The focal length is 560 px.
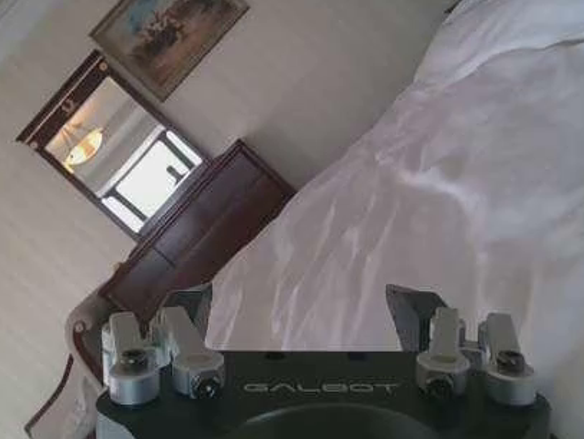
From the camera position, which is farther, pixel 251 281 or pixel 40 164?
pixel 40 164

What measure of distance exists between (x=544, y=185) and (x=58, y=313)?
3.556 m

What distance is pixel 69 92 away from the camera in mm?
3248

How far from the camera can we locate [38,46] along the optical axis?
327.1 cm

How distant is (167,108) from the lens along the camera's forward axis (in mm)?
3360

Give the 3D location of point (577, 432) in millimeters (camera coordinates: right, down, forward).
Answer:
(136, 101, 279)

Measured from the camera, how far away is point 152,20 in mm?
3266

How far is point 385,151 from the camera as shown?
111.4 centimetres

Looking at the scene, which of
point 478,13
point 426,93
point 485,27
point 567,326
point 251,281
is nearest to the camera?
point 567,326

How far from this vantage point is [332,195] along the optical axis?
1.180 m

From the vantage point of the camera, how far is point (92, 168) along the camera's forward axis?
3.368m

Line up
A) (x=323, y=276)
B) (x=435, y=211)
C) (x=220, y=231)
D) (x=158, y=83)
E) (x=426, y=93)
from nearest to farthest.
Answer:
(x=435, y=211) < (x=323, y=276) < (x=426, y=93) < (x=220, y=231) < (x=158, y=83)

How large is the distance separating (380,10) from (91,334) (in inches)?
96.68

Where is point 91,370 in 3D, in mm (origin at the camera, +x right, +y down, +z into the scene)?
(-1001, 751, 2834)

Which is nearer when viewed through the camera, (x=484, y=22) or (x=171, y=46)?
(x=484, y=22)

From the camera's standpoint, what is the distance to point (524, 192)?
0.477m

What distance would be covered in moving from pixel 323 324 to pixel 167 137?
9.594 ft

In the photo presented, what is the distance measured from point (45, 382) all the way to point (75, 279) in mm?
704

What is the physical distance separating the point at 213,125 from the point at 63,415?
198.7cm

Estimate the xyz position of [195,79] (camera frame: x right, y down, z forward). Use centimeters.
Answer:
(-58.2, -85.1, 334.3)

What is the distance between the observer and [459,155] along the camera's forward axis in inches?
26.43

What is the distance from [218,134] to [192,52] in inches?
20.34

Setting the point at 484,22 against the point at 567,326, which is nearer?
the point at 567,326
